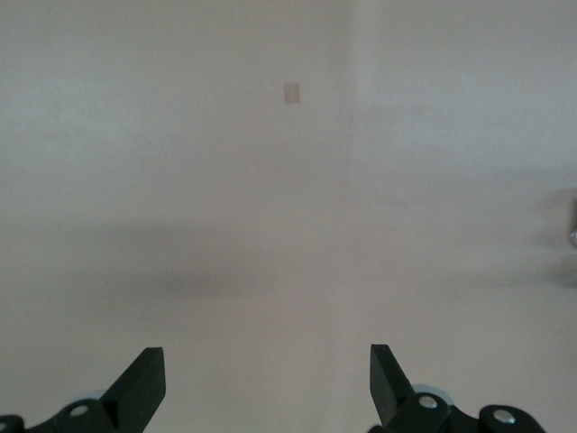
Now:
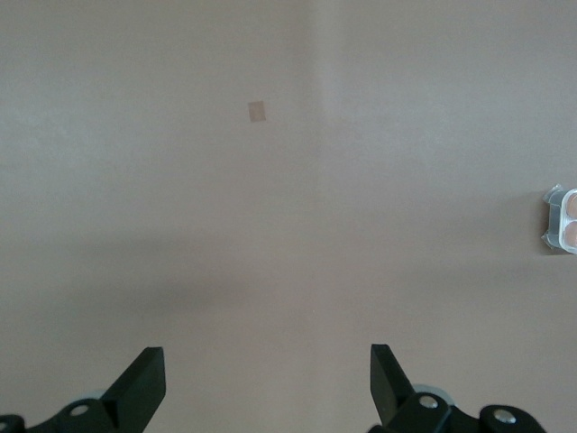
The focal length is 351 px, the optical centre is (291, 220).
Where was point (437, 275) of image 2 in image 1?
[461, 267]
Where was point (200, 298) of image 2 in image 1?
[224, 275]
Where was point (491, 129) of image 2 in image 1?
[527, 122]
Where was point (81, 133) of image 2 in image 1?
[119, 107]
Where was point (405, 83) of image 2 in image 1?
[441, 71]
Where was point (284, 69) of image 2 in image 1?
[321, 52]
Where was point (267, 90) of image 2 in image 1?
[303, 72]
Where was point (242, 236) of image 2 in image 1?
[270, 217]
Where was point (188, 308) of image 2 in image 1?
[213, 284]
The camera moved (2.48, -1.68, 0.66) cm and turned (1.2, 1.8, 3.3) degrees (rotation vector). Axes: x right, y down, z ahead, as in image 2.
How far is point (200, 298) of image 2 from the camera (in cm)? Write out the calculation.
Match in image 1: (224, 275)
Lens distortion: small
Without the rotation = (224, 275) rotated by (-1.2, -1.8, -3.3) degrees = (216, 287)
Disparity in x = 216 - 200 = 16 px
Pixels from centre = 216 - 291 = -75 px
Depth = (focal length · move right - pixels from centre · move ahead) / disparity = (351 · 2.48 - (-75) · 0.66) / 16 = (870.48 - (-49.5)) / 16 = 919.98 / 16 = 57.5 cm
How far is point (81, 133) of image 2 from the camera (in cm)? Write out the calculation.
Match in image 1: (119, 107)
Lens distortion: small
Without the rotation = (119, 107) rotated by (-1.2, -1.8, -3.3) degrees = (100, 124)
Disparity in x = 100 - 81 = 19 px
Pixels from centre = 100 - 291 = -191 px
Depth = (focal length · move right - pixels from centre · move ahead) / disparity = (351 · 2.48 - (-191) · 0.66) / 19 = (870.48 - (-126.06)) / 19 = 996.54 / 19 = 52.4 cm
